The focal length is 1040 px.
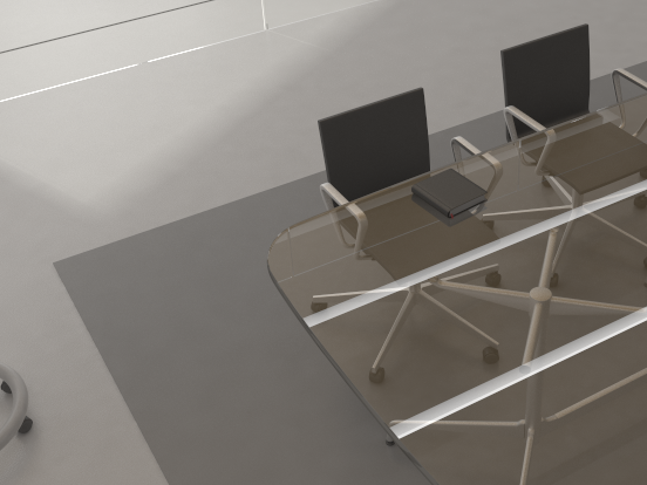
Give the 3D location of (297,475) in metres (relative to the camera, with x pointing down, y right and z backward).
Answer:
(0.73, -0.08, -3.35)

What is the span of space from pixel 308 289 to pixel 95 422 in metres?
1.09

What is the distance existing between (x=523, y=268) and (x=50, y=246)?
7.40ft

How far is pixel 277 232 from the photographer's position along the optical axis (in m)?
4.39

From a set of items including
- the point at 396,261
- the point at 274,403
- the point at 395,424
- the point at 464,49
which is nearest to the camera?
the point at 395,424

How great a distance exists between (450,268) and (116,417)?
1341mm

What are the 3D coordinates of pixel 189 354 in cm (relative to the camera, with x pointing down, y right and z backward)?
(40, -48, -383)

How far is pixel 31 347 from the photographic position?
3939mm

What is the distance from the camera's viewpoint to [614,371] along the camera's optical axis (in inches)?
102

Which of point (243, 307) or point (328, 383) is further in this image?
point (243, 307)

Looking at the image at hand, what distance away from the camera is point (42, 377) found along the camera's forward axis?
3.80m

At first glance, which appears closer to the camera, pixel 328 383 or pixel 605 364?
pixel 605 364

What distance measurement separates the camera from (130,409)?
11.9 ft

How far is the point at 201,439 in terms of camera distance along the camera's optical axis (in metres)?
3.50

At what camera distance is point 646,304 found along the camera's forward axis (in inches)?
110

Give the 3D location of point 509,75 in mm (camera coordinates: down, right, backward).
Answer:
(-638, 710, -3908)

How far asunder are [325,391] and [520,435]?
4.14 feet

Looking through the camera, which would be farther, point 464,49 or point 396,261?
point 464,49

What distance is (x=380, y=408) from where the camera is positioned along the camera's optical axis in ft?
8.40

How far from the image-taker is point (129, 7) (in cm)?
553

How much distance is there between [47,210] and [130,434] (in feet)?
4.78

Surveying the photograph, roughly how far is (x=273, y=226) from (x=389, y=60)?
1593 millimetres

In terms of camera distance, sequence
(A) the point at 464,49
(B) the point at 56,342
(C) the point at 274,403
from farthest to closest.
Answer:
(A) the point at 464,49 > (B) the point at 56,342 > (C) the point at 274,403
